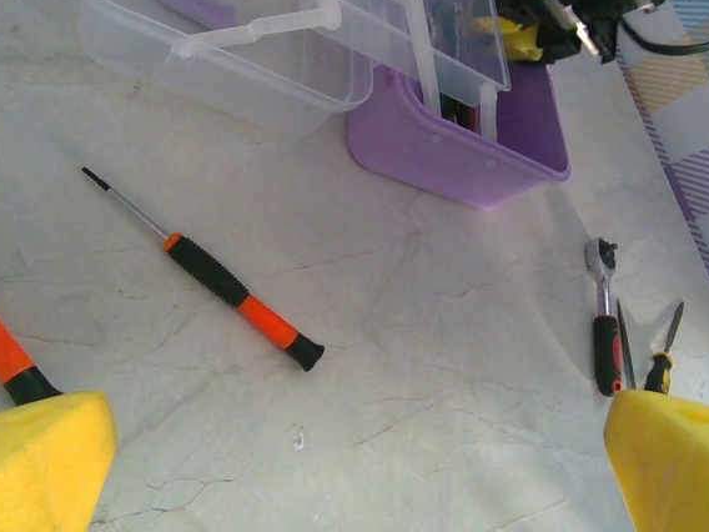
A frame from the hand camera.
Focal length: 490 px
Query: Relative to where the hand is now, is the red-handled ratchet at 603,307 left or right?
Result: Right
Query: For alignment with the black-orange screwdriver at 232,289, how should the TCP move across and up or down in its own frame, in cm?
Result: Left by 6.0 centimeters; down by 5.6 centimeters
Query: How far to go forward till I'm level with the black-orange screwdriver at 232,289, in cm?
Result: 13.5 centimeters
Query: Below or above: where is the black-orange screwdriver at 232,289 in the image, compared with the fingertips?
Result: Above
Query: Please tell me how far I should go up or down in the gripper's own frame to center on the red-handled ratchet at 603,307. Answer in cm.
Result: Down by 17.2 centimeters
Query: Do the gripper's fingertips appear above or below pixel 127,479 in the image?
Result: Above
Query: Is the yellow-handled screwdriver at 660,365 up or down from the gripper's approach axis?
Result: Down
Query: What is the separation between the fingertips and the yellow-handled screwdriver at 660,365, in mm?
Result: 446 millimeters
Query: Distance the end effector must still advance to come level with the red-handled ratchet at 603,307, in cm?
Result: 28.5 centimeters
